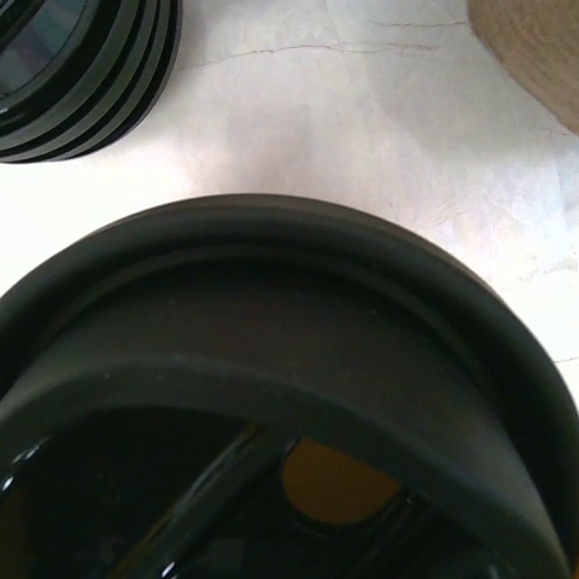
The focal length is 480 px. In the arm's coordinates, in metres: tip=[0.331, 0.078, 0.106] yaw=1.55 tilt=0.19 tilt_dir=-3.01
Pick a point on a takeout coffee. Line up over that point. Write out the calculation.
Takeout coffee: pixel (256, 350)
Where the gripper would land: (250, 314)
Error right in the picture: about 0.002 m
Error up in the picture: about 0.040 m (measured in the arm's xy plane; from this camera angle, the point appears below the landing spot)
Picture right, in the arm's axes = (cos(yaw), sin(yaw)) = (cos(1.55), sin(1.55)) = (0.021, 1.000)
Picture up, in the arm's axes = (-sin(yaw), cos(yaw)) = (-1.000, 0.021)
Move = error right * picture right + error up * picture up = 0.002 * (0.021, 1.000) + 0.040 * (-1.000, 0.021) = (-0.040, 0.003) m
Target = tip + move = (0.331, 0.078) + (-0.040, 0.003) = (0.291, 0.081) m
Distance to move = sqrt((-0.040)^2 + 0.003^2) = 0.040 m
Lined up before the move (within 0.02 m)? 0.040 >= 0.02, so no
